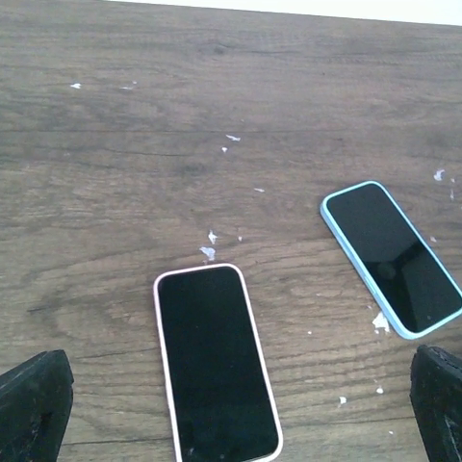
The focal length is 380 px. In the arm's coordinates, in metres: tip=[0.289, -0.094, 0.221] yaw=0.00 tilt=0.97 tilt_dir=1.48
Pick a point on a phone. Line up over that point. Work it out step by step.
Phone: at (220, 399)
Spot straight below the gripper: (206, 423)
Error right in the image ≈ 0.010 m
Error up in the image ≈ 0.015 m
Image right, in the arm's axes = (cos(yaw), sin(yaw)) = (cos(0.00), sin(0.00)) = (1.000, 0.000)
Image up, in the arm's axes = (-sin(yaw), cos(yaw)) = (0.000, 1.000)
Move = error right × image right + error up × image up = 0.010 × (1.000, 0.000) + 0.015 × (0.000, 1.000) = (0.010, 0.015) m
Target = tip + move = (0.289, -0.094) + (0.010, 0.015) = (0.299, -0.079) m
Distance to move = √(0.010² + 0.015²) = 0.018 m
Already lined up (within 0.02 m)? 0.018 < 0.02, so yes
